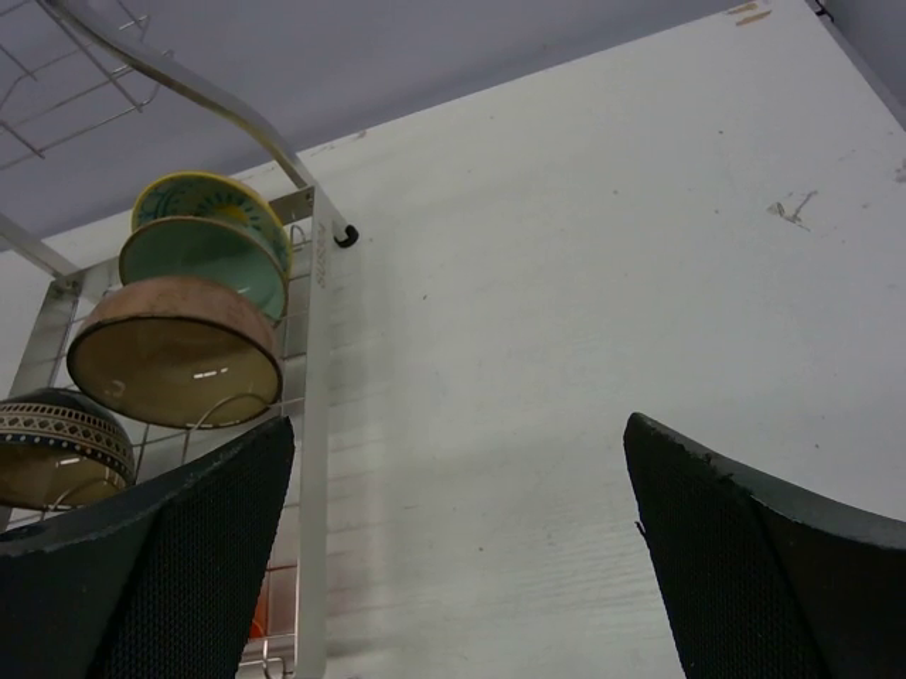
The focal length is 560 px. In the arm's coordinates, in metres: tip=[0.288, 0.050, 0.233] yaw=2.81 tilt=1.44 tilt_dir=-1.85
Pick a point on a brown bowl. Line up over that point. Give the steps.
Brown bowl: pixel (174, 350)
Where the gripper would land: (584, 566)
Offset right in the picture ≈ -0.256 m
Offset up in the picture ≈ 0.140 m
Picture right, in the arm's axes = (cos(yaw), sin(yaw)) = (cos(2.81), sin(2.81)) = (-0.946, 0.326)
Picture up, in the arm's axes = (-sin(yaw), cos(yaw)) = (-0.326, -0.946)
Move = offset right * picture right + offset up * picture up = -0.256 * (-0.946, 0.326) + 0.140 * (-0.326, -0.946) = (0.197, -0.216) m
Goal = tip + move = (0.288, 0.050) + (0.197, -0.216) = (0.485, -0.166) m
Distance to move = sqrt(0.197^2 + (-0.216)^2) = 0.292 m
Lined up to begin with (within 0.02 m)? 0.292 >= 0.02, so no
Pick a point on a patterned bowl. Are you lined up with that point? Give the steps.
Patterned bowl: pixel (184, 194)
Where the gripper would land: (584, 566)
Offset right in the picture ≈ -0.249 m
Offset up in the picture ≈ 0.252 m
Picture right, in the arm's axes = (cos(yaw), sin(yaw)) = (cos(2.81), sin(2.81)) = (-0.946, 0.326)
Picture up, in the arm's axes = (-sin(yaw), cos(yaw)) = (-0.326, -0.946)
Move = offset right * picture right + offset up * picture up = -0.249 * (-0.946, 0.326) + 0.252 * (-0.326, -0.946) = (0.153, -0.320) m
Goal = tip + move = (0.288, 0.050) + (0.153, -0.320) = (0.441, -0.270) m
Distance to move = sqrt(0.153^2 + (-0.320)^2) = 0.355 m
Lined up (within 0.02 m)? 0.355 >= 0.02, so no
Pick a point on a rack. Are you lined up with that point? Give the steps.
Rack: pixel (290, 651)
Where the gripper would land: (584, 566)
Offset right in the picture ≈ -0.155 m
Offset up in the picture ≈ -0.046 m
Picture right, in the arm's axes = (cos(yaw), sin(yaw)) = (cos(2.81), sin(2.81)) = (-0.946, 0.326)
Picture up, in the arm's axes = (-sin(yaw), cos(yaw)) = (-0.326, -0.946)
Move = offset right * picture right + offset up * picture up = -0.155 * (-0.946, 0.326) + (-0.046) * (-0.326, -0.946) = (0.162, -0.007) m
Goal = tip + move = (0.288, 0.050) + (0.162, -0.007) = (0.450, 0.043) m
Distance to move = sqrt(0.162^2 + (-0.007)^2) = 0.162 m
Lined up (within 0.02 m)? 0.162 >= 0.02, so no
